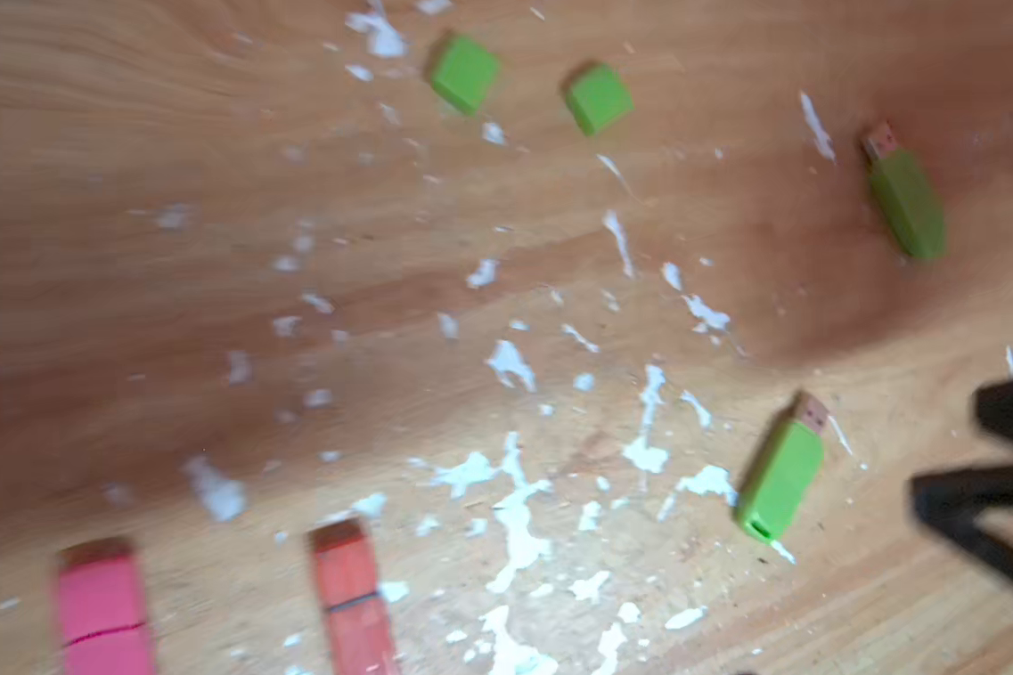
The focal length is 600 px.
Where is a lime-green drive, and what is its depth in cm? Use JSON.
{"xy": [780, 474], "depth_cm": 22.8}
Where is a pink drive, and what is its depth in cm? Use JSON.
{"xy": [108, 669], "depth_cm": 15.8}
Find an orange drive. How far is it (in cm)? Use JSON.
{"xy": [358, 641], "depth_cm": 17.5}
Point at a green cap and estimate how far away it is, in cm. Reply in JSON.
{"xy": [463, 71], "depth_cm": 19.4}
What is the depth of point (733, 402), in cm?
22.8
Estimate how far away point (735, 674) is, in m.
0.226
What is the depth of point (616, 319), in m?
0.213
